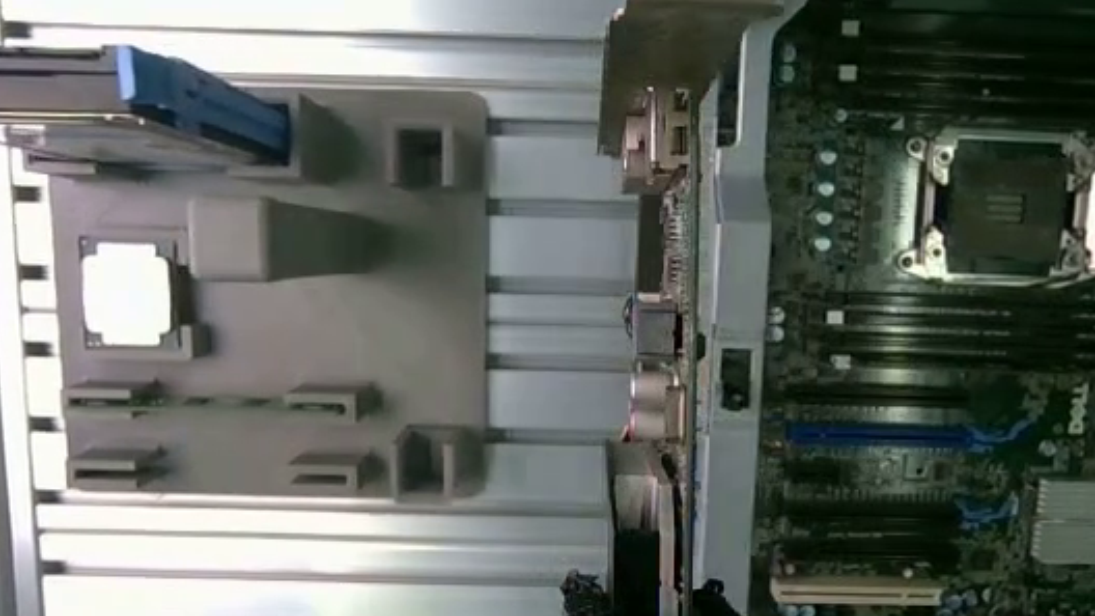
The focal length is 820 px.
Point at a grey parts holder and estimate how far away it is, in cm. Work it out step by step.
Pixel: (281, 320)
Endpoints: (59, 294), (484, 294)
Apparent span = 484 - 59 = 425 px
Actual span ≈ 21.7 cm
Depth = focal length × actual span / apparent span = 820 × 21.7 / 425 = 41.9 cm
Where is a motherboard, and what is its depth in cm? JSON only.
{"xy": [1017, 378], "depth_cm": 41.5}
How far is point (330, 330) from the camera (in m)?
0.420
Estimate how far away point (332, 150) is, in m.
0.406
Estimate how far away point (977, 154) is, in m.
0.397
